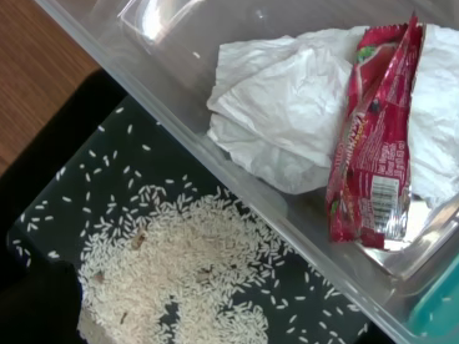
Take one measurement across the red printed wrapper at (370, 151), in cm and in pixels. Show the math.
True size ≈ 13.0 cm
Edge pixels: (363, 243), (382, 26)
Apparent size = √((382 - 363)² + (243 - 26)²) = 218 px
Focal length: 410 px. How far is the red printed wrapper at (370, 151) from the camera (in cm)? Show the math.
Depth = focal length · true size / apparent size = 410 · 13.0 / 218 = 24.4 cm
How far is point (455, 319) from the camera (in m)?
0.273
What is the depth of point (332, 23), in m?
0.299
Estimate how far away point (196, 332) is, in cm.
29.3
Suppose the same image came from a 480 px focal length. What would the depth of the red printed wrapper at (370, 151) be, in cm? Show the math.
Depth = focal length · true size / apparent size = 480 · 13.0 / 218 = 28.6 cm
